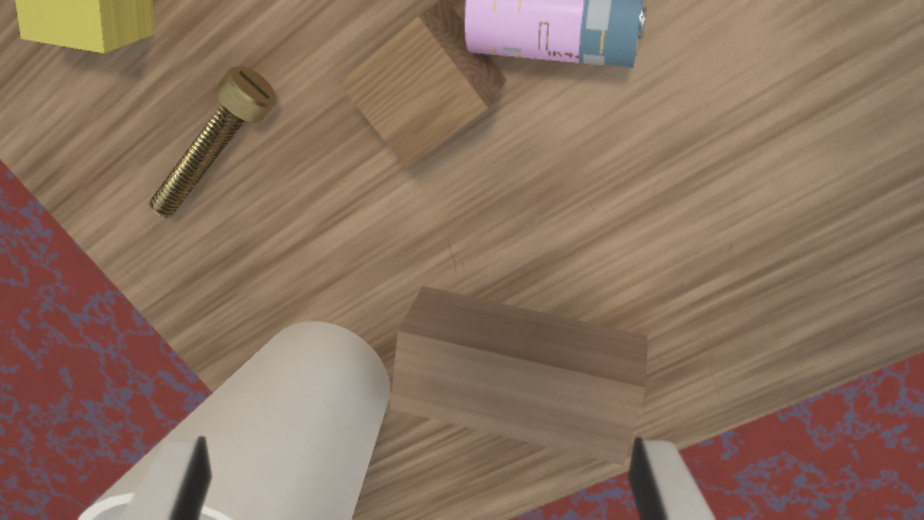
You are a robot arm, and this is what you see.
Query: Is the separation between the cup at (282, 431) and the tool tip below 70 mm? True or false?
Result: false
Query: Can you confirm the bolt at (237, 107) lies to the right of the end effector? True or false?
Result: false
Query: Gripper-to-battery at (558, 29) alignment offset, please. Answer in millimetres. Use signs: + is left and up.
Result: [-38, 24]
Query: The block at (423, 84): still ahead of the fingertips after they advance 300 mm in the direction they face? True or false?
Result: false
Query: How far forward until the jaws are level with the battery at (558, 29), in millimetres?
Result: 144
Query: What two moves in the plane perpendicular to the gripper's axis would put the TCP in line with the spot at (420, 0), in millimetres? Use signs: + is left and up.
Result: [1, 24]
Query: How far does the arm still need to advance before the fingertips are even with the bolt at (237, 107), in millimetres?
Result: 176
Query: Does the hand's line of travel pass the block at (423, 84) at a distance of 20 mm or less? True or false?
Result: true
